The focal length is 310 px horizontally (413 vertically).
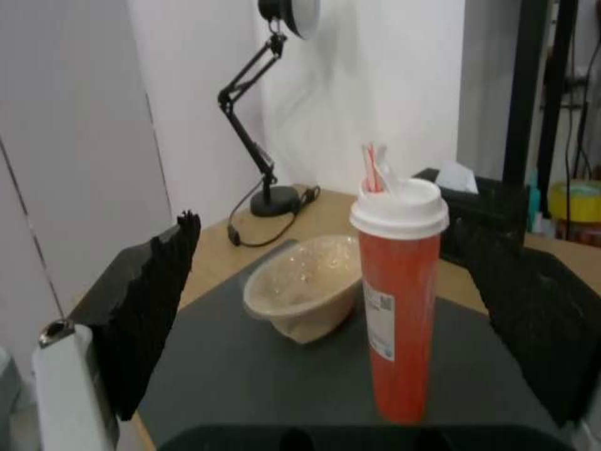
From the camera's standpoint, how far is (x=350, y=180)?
0.917 metres

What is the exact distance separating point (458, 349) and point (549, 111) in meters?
1.040

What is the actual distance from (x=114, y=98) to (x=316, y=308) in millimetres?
957

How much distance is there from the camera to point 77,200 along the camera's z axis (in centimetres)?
96.0

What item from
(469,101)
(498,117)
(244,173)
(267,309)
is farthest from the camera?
(244,173)

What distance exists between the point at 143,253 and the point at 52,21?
1.101 metres

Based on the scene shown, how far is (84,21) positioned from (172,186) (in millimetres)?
456

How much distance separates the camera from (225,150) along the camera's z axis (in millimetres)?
1158

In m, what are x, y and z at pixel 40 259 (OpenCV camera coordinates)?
(-0.797, 0.076, 0.916)

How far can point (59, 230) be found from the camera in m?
0.939

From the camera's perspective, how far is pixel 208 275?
61.3 cm

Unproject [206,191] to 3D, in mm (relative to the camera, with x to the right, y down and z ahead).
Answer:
(-371, -100, 1180)

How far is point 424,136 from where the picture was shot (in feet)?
2.399

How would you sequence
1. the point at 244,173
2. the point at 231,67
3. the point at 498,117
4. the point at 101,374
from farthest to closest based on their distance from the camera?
the point at 244,173 → the point at 231,67 → the point at 498,117 → the point at 101,374

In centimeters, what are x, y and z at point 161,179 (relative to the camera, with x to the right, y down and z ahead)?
(-52.3, -13.2, 113.0)

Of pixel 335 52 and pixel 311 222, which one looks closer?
pixel 311 222

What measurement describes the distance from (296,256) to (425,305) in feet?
0.872

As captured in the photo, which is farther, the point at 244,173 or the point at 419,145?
the point at 244,173

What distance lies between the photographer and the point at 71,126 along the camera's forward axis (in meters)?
0.919

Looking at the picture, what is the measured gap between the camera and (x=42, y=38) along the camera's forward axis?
84.3cm

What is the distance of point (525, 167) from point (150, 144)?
1.147 m

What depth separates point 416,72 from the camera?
0.713 metres

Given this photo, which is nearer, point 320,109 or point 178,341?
point 178,341
